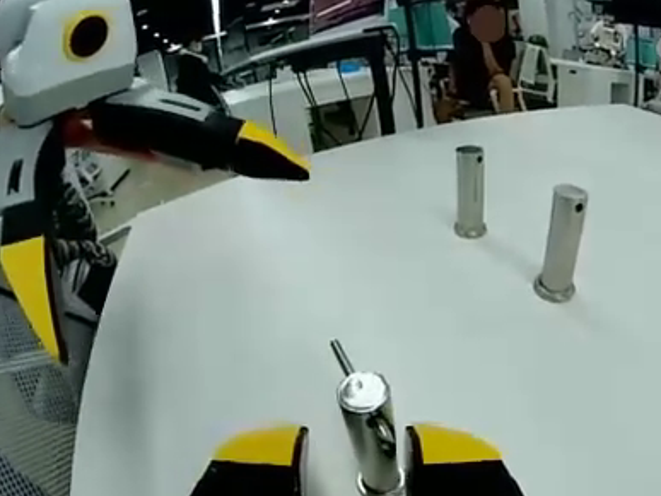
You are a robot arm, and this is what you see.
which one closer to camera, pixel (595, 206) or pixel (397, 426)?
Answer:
Pixel (397, 426)
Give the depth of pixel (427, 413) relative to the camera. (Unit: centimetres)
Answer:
~14.0 centimetres
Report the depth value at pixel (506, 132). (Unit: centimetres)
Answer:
~48.7 centimetres
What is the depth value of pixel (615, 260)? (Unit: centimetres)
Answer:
~19.6 centimetres
